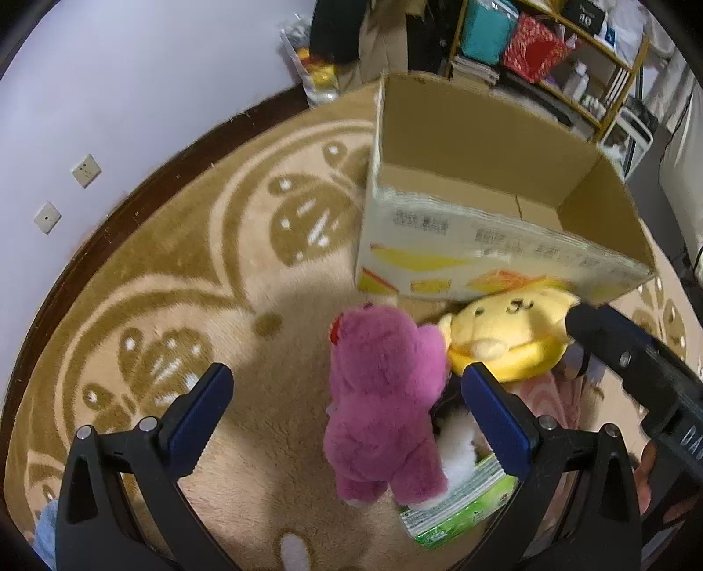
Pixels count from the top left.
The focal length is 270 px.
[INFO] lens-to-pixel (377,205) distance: 11.0 centimetres
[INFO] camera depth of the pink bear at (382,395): 12.0 centimetres
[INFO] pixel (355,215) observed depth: 24.2 centimetres
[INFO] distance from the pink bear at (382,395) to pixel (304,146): 28.0 centimetres
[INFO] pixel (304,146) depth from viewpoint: 28.5 centimetres
